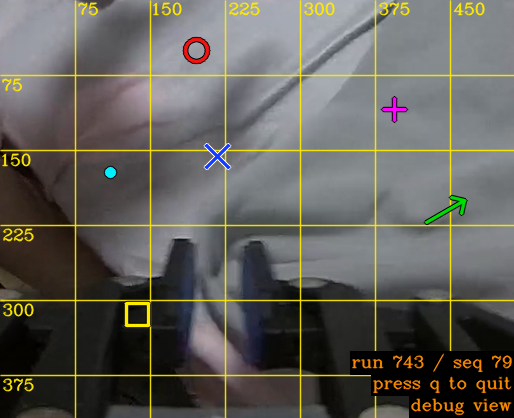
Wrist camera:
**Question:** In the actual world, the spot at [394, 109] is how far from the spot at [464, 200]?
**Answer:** 0.061 metres

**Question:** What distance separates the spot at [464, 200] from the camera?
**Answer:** 0.257 metres

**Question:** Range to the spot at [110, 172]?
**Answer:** 0.309 metres

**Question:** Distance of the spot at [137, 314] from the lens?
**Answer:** 0.094 metres

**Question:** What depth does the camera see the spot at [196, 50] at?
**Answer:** 0.331 metres

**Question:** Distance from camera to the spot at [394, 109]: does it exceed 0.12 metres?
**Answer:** Yes

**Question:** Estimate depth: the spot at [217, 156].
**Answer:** 0.296 metres

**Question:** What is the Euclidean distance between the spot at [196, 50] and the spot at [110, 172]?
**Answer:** 0.088 metres

